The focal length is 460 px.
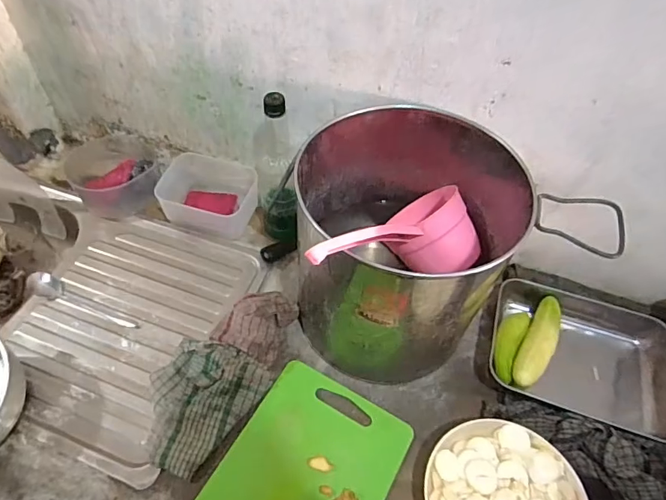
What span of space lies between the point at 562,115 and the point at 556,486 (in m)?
0.45

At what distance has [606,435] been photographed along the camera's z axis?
599 mm

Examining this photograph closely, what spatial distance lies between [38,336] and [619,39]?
2.758ft

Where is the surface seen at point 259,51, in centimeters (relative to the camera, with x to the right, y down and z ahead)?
(-10.4, -27.6, 63.3)

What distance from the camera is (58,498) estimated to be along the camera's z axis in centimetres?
54.9

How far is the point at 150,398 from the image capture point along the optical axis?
24.35 inches

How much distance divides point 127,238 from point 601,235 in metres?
0.74

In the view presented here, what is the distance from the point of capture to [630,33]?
0.48 m

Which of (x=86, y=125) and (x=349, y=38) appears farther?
(x=86, y=125)

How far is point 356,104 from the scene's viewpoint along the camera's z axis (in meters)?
0.65

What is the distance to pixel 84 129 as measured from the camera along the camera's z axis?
2.905ft

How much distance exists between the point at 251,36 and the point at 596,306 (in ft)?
2.09

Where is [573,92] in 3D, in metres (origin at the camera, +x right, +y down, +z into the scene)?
(0.276, -0.181, 0.545)

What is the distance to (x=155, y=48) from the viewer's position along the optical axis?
0.68m

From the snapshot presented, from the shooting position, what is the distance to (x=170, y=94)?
2.457ft

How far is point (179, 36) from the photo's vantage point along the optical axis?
655mm

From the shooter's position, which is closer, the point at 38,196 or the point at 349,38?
the point at 349,38

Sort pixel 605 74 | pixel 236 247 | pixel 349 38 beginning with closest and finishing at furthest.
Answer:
pixel 605 74 < pixel 349 38 < pixel 236 247

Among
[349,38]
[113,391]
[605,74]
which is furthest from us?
[113,391]

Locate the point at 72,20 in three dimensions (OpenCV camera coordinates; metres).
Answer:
(-0.404, -0.355, 0.689)

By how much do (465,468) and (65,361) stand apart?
579mm

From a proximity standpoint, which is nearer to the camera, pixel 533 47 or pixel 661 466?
pixel 533 47

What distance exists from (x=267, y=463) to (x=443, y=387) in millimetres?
270
